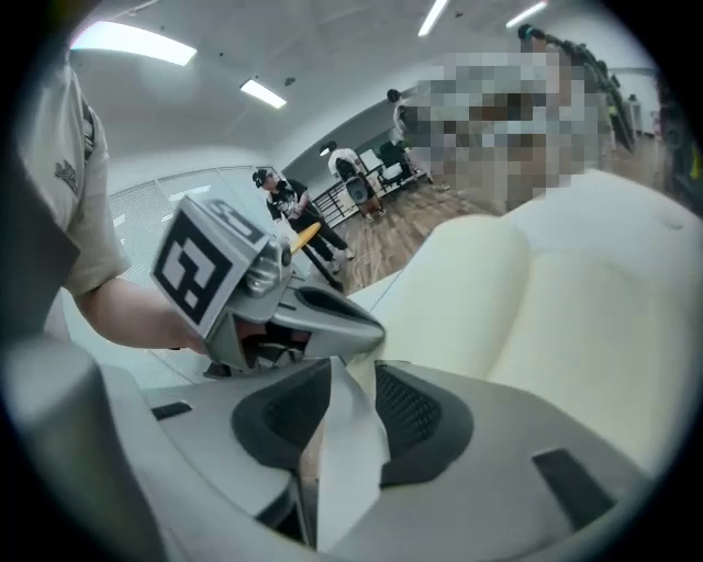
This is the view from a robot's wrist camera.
Q: The spot at (372, 200) — depth?
A: ~3.02 m.
Q: In the actual world, the spot at (259, 296) is how far from the spot at (240, 161)?
A: ~3.84 m.
Q: By how much does the camera's distance to the spot at (399, 195) exceed its distance to the spot at (345, 257)?
A: ~0.81 m.
Q: distance from camera to the spot at (259, 296)?
A: ~0.11 m.
Q: What's the camera depth reading for the spot at (333, 346)?
A: ~0.13 m.
